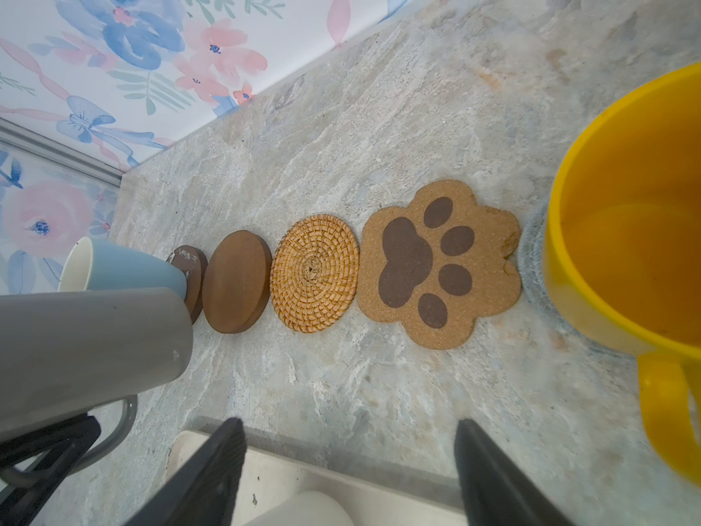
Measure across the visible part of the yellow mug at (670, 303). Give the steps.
Physical size ≈ 12.6 cm
Opposite edges: (670, 73), (670, 466)
Size in the image = 466 - 73 = 393 px
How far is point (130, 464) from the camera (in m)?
0.385
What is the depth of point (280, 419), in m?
0.273
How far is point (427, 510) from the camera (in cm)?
19.0
